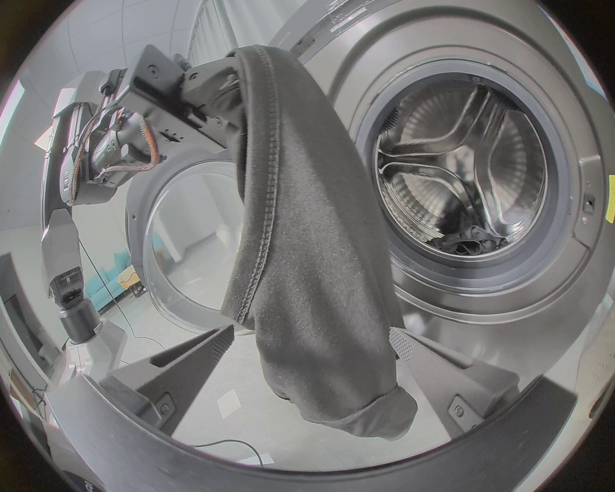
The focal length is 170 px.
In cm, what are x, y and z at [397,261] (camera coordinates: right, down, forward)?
(16.8, 3.1, 29.1)

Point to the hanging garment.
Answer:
(308, 242)

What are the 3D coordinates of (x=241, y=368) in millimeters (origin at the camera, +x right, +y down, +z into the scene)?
(-252, 470, 521)

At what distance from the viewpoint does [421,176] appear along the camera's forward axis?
417mm

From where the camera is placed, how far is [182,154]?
0.211 meters

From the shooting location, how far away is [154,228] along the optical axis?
23.8 cm

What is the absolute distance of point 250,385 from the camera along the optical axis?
45.0cm

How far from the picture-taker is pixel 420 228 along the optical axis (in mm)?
487

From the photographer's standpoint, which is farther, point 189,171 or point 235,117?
point 189,171

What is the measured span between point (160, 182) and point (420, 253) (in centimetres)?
50.2

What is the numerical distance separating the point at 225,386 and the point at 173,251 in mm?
545

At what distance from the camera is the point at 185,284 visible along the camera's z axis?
292 mm

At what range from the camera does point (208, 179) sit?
23.7cm

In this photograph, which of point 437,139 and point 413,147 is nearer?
point 437,139

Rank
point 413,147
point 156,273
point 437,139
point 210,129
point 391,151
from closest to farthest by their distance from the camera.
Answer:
point 210,129
point 156,273
point 437,139
point 413,147
point 391,151

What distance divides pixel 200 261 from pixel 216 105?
0.929 feet

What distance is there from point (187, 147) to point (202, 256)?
0.639 ft

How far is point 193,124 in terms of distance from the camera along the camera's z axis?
0.093 metres
